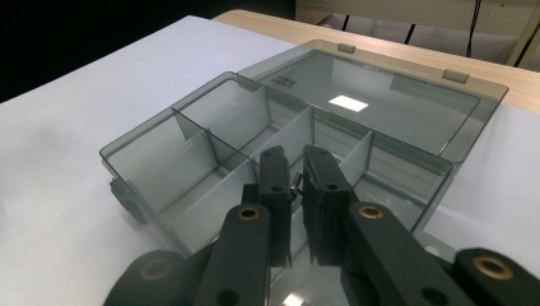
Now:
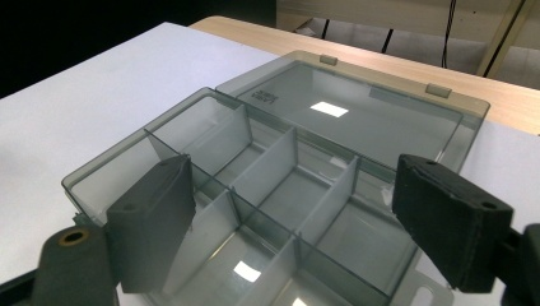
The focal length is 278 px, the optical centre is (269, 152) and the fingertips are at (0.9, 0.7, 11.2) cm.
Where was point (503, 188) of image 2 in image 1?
[516, 168]
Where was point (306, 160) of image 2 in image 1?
[322, 140]
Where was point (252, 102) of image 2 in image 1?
[272, 85]
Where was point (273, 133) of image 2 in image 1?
[291, 115]
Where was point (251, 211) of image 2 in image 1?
[269, 178]
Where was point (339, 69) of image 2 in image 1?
[357, 57]
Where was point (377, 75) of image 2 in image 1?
[395, 63]
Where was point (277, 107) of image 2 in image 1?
[295, 90]
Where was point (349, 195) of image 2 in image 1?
[363, 172]
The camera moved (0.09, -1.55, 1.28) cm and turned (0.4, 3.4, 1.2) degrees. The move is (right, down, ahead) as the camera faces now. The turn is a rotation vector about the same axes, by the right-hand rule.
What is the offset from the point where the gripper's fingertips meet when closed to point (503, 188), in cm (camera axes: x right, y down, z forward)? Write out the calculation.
Match in image 1: (516, 168)
Lens distortion: small
With the camera's turn undone = (516, 168) rotated by (-0.4, -3.4, -1.2) degrees = (488, 164)
Parallax in y = 164 − 188 = -24 px
Pixels from centre = 164 − 152 = 12 px
Depth = (focal length × move down − pixels from centre × move ahead) / parallax = (278 × (-1.55) − 12 × 1.28) / (-24) = (-430.9 − 15.36) / (-24) = -446.26 / (-24) = 18.6 cm
Right of the camera ≈ 15.9 cm
Down from the camera ≈ 2.4 cm
From the fingertips = (right, down, depth) − fingertips = (15.9, 2.4, 18.6) − (0.9, 0.7, 11.2) = (15.0, 1.7, 7.4) cm
Between the fingers? no
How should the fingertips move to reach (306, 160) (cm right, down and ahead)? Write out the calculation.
Match in image 1: (322, 140)
Lens distortion: small
With the camera's turn undone = (322, 140) rotated by (-0.4, -3.4, -1.2) degrees = (305, 141)
Parallax in y = 141 − 160 = -19 px
Pixels from centre = 141 − 152 = -11 px
Depth = (focal length × move down − pixels from centre × move ahead) / parallax = (278 × (-1.55) − (-11) × 1.28) / (-19) = (-430.9 − (-14.08)) / (-19) = -416.82 / (-19) = 21.9 cm
Right of the camera = (x − centre x) × depth / focal length = (306 − 269) × 21.9 / 278 = 2.9 cm
Down from the camera = (y − centre y) × depth / focal length = (160 − 152) × 21.9 / 278 = 0.6 cm
From the fingertips = (right, down, depth) − fingertips = (2.9, 0.6, 21.9) − (0.9, 0.7, 11.2) = (2.0, -0.1, 10.7) cm
Between the fingers? no
